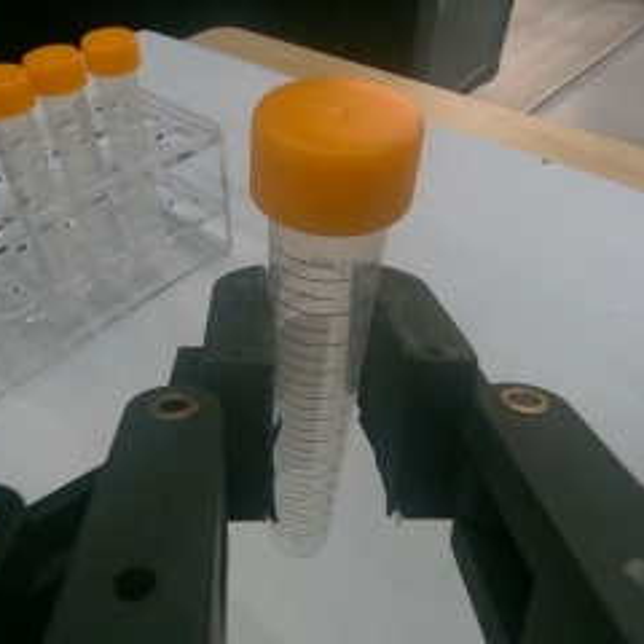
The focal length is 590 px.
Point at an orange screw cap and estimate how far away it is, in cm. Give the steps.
Location: (55, 60)
Endpoints: (30, 78), (81, 61)
Apparent size = √((81 − 30)² + (78 − 61)²) = 54 px
Physical size ≈ 1.8 cm
Depth = focal length × physical size / apparent size = 590 × 1.8 / 54 = 19.7 cm
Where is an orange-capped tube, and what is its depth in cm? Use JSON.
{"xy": [334, 127], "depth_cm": 6.1}
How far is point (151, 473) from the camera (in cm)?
6.0
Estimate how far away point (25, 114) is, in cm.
20.1
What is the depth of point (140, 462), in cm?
6.2
